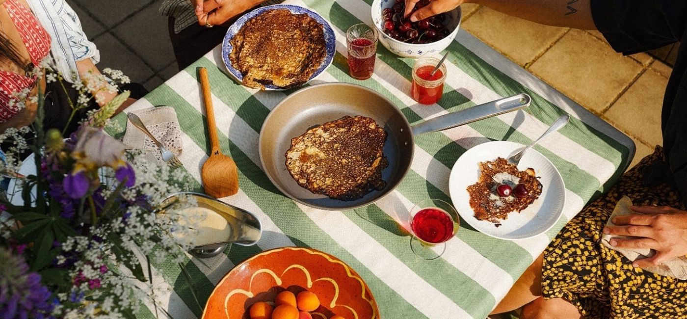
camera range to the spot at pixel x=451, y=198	1084 mm
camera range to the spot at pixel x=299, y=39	1242 mm
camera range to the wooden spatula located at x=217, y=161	1095 mm
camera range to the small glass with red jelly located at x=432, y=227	1071 mm
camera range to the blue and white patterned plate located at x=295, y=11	1265 mm
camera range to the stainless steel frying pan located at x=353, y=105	1183 mm
